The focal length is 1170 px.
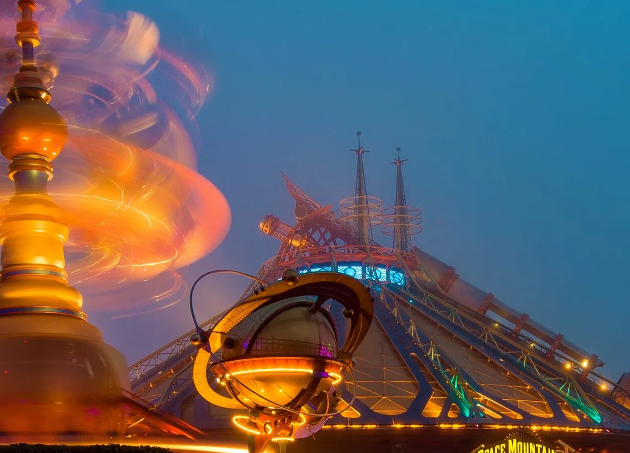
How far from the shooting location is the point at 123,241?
39424mm

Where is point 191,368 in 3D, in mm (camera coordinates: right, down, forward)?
(-8341, 9652, 79377)

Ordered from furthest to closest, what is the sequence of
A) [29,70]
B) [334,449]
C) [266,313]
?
[334,449] → [29,70] → [266,313]

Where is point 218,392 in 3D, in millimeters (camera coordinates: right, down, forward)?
(-2466, 4258, 29846)

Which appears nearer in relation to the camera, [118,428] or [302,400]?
[302,400]

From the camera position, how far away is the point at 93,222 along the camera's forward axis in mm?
38177

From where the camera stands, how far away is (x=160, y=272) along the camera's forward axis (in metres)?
41.6

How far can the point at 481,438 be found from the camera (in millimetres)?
67085

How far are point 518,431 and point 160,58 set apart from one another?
38.3 metres

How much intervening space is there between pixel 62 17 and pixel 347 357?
17854 millimetres

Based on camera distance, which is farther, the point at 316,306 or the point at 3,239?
the point at 3,239

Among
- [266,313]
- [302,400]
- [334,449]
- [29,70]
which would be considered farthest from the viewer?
[334,449]

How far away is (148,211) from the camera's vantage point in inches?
1521

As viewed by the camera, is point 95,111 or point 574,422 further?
point 574,422

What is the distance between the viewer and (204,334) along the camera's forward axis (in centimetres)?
2857

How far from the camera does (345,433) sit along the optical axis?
65.5 meters

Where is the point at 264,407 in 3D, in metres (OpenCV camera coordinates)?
(-1.13, 4.06, 26.04)

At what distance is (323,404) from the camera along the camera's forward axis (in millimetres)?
27402

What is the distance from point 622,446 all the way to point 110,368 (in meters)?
49.2

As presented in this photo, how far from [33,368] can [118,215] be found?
21.5ft

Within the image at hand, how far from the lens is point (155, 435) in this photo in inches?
1448

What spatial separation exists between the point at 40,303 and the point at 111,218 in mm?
4340

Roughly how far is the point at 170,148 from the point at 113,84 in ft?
8.73
